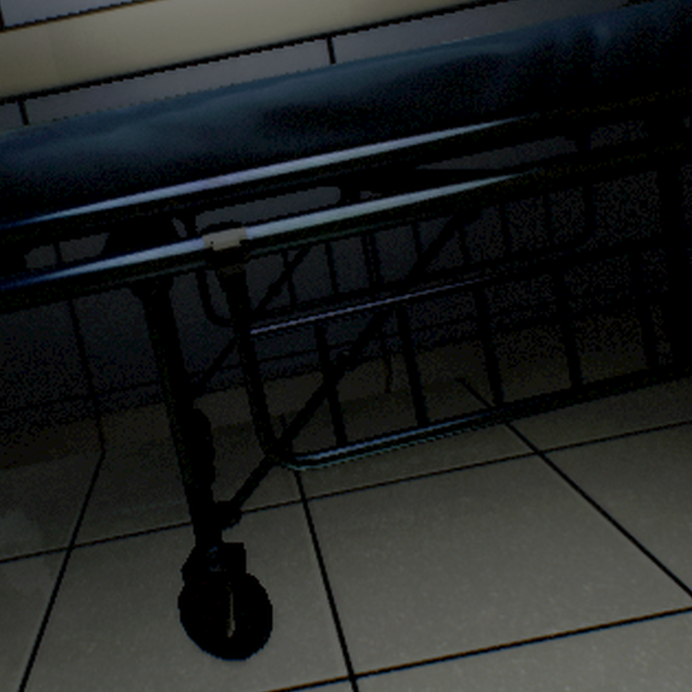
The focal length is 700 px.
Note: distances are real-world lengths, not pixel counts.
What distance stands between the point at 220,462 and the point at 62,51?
1.09 metres

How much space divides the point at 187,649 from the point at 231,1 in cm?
141

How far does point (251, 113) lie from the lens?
846mm

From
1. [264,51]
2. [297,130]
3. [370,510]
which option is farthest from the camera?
[264,51]

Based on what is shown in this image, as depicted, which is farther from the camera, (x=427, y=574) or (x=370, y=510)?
(x=370, y=510)

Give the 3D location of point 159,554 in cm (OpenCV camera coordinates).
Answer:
(-38, 40, 140)

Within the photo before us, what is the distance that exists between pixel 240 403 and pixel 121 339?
1.22 ft

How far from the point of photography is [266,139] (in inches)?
33.8

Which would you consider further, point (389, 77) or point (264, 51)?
point (264, 51)

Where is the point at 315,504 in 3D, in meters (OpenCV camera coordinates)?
(-0.08, 0.32, 1.51)

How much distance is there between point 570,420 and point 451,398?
31 centimetres

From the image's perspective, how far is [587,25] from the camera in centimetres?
95

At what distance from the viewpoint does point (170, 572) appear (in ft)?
4.41

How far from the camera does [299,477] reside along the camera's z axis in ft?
5.34

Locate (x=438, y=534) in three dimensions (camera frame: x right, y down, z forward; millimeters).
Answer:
(149, 328, 1363)

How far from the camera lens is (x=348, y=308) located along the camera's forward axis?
0.92 m

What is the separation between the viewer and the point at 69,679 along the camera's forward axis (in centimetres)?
111

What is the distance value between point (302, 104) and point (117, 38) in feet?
3.30

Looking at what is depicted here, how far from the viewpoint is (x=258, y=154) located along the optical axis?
2.82 feet

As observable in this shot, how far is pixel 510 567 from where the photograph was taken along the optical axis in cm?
125

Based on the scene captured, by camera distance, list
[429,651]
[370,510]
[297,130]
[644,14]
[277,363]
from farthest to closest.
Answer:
[277,363] → [370,510] → [429,651] → [644,14] → [297,130]

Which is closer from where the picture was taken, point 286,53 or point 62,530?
point 62,530

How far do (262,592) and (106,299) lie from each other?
3.37 ft
